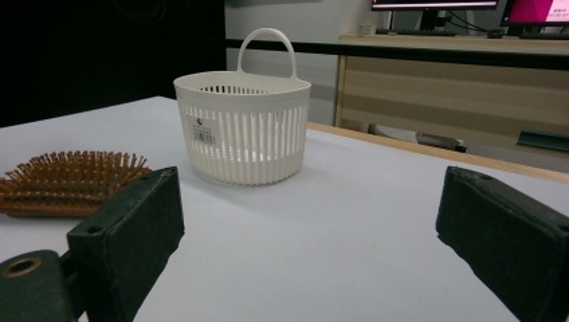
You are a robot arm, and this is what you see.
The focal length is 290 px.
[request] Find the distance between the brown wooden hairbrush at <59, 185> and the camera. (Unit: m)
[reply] 0.252 metres.
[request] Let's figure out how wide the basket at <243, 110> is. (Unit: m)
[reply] 0.140 metres.
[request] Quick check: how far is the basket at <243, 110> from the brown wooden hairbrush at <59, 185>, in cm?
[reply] 17.3 centimetres.
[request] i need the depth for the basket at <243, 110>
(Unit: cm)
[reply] 27.3 centimetres.
